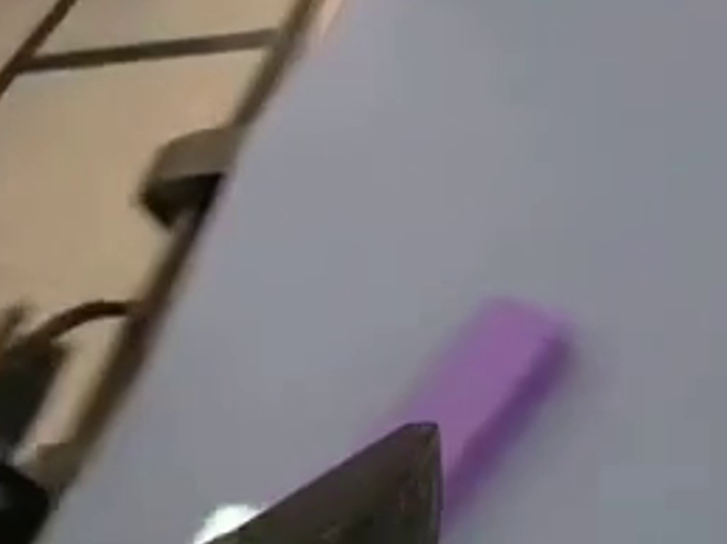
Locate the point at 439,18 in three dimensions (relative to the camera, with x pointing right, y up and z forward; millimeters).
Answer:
(31, 100, 363)

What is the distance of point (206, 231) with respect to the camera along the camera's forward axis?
0.33 m

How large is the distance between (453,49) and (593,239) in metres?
0.12

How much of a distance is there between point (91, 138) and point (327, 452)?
1919 millimetres

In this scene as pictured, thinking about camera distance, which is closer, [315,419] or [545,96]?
[315,419]

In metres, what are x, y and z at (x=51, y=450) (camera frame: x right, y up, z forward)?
(-0.082, -0.049, 0.272)

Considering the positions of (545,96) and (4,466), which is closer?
(4,466)

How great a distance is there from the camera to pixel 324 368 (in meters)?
0.27

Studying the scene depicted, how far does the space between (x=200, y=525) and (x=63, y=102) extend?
82.51 inches

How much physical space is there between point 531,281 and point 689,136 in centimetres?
7.1

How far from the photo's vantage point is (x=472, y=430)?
21.8 cm

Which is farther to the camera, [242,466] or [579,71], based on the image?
[579,71]

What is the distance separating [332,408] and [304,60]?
171 mm

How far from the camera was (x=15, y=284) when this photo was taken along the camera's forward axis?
1816mm

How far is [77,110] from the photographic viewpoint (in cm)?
217.0

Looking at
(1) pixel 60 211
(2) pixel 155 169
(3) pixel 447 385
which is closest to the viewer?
(3) pixel 447 385

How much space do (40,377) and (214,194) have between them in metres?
0.10

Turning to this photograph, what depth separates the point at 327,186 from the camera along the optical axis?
321 mm

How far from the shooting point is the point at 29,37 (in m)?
2.50

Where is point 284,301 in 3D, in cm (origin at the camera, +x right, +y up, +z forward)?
(-2.2, -0.9, 29.2)

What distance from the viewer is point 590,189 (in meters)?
0.27

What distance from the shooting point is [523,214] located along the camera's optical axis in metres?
0.28

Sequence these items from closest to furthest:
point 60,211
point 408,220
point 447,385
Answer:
point 447,385 < point 408,220 < point 60,211
